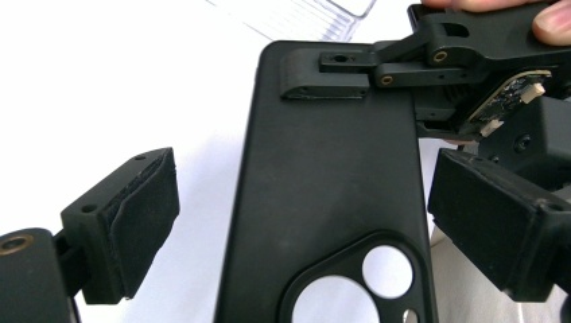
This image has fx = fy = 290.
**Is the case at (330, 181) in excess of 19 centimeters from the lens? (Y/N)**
N

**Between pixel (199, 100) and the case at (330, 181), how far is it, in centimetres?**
17.8 centimeters

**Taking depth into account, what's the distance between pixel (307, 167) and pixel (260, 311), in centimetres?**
5.6 centimeters

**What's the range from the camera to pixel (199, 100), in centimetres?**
25.6 centimeters

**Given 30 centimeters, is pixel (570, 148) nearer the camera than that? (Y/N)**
Y

